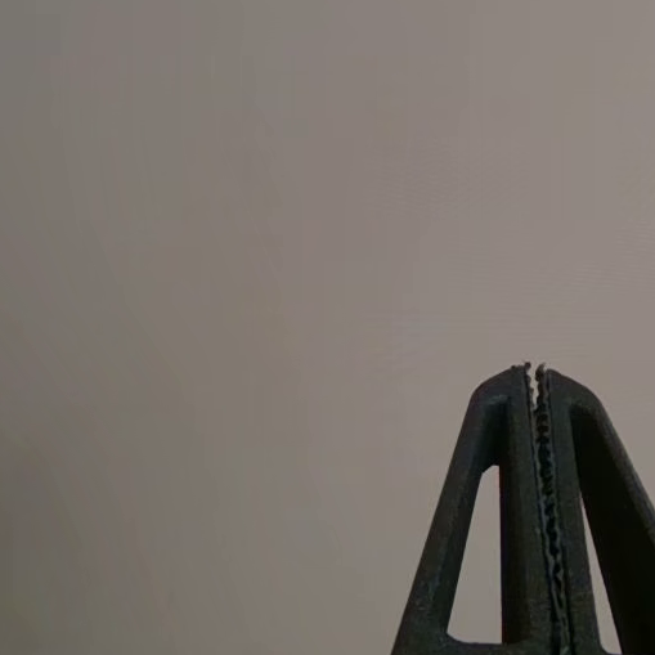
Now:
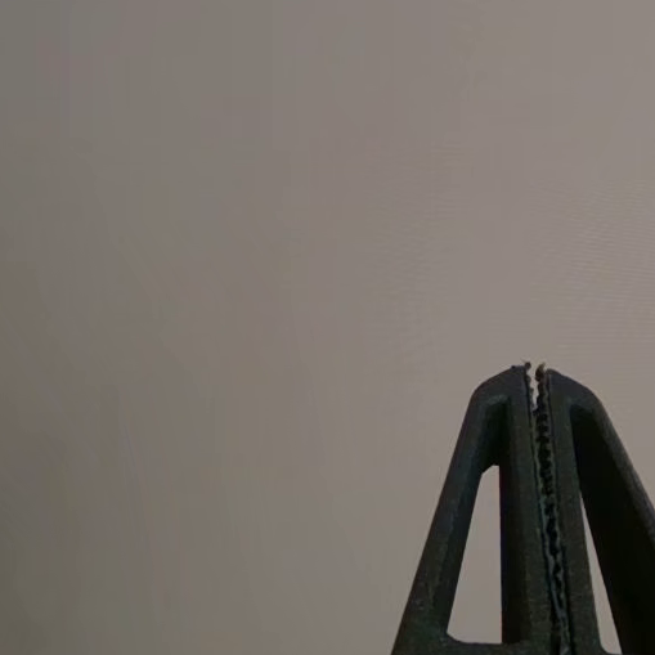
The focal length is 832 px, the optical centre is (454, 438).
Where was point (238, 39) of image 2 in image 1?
[238, 45]
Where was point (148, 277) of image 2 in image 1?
[148, 281]
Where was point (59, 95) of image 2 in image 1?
[60, 101]
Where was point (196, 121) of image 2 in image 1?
[195, 127]
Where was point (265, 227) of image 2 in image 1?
[265, 231]
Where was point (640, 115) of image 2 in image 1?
[637, 120]
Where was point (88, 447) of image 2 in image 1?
[88, 450]
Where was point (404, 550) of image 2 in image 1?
[404, 552]
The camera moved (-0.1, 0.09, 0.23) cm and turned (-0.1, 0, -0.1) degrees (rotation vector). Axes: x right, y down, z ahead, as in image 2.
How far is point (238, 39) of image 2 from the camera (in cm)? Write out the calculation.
Same point in image 1: (238, 45)
Lens distortion: small
Corrected for the turn = (238, 45) rotated by (0.1, 0, 0.1) degrees = (239, 43)
Parallax in y = 43 − 39 = 4 px, too small to triangulate
Depth by eye ≈ 43.2 cm
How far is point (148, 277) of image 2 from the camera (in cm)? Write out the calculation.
Same point in image 1: (148, 281)
Lens distortion: small
Corrected for the turn = (148, 281) rotated by (0.1, 0, 0.1) degrees = (148, 279)
Parallax in y = 279 − 277 = 2 px, too small to triangulate
Depth by eye ≈ 52.6 cm
